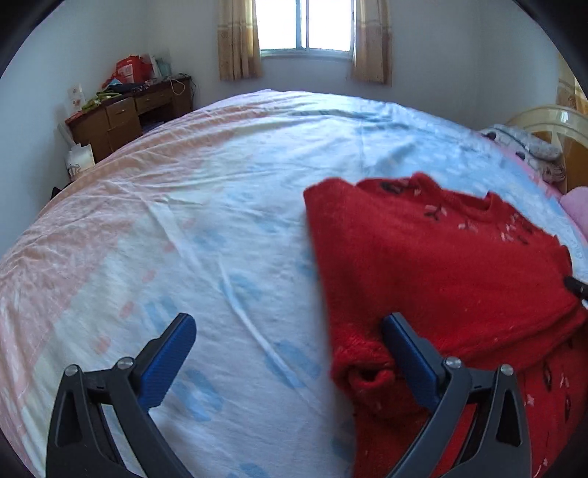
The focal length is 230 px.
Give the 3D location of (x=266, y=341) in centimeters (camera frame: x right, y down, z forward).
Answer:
(-1.1, 4.9, 11.6)

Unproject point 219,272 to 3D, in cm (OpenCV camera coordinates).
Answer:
(-4.6, 1.4, 15.0)

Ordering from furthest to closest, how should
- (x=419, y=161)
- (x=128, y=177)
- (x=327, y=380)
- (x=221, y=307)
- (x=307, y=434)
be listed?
(x=419, y=161), (x=128, y=177), (x=221, y=307), (x=327, y=380), (x=307, y=434)

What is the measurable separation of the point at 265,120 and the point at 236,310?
0.464m

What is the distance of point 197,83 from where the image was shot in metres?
1.625

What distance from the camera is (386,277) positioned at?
0.115 m

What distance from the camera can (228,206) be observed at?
8.12 inches

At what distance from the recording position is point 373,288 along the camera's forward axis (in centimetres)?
11.1

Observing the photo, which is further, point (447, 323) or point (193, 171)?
point (193, 171)

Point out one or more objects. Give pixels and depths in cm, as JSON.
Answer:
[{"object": "bed", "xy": [184, 228], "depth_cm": 18.3}]

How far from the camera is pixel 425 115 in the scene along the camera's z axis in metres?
0.816

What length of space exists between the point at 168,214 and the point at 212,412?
7.09 inches

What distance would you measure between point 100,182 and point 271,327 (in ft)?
1.131

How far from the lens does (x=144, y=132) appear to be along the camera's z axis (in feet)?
4.374

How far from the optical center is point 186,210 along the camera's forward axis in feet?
0.666

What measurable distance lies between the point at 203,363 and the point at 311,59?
2.144 m

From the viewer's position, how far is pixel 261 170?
262mm
